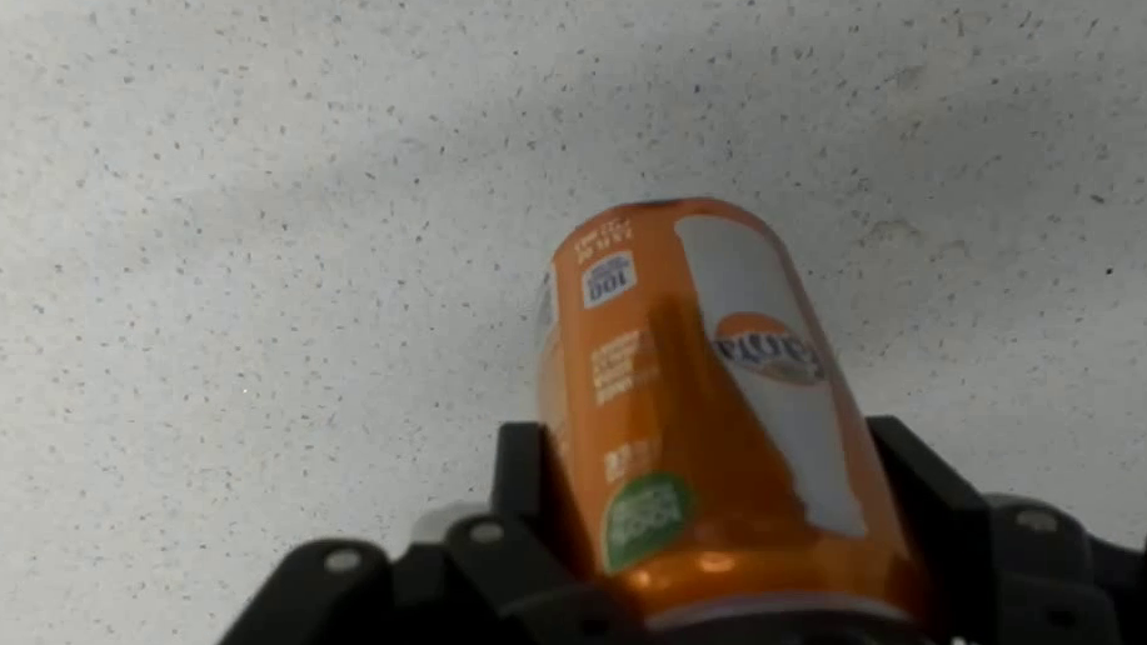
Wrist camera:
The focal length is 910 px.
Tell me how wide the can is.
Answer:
The real-world width of the can is close to 49 millimetres.
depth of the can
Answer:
The can appears at a camera distance of 135 millimetres.
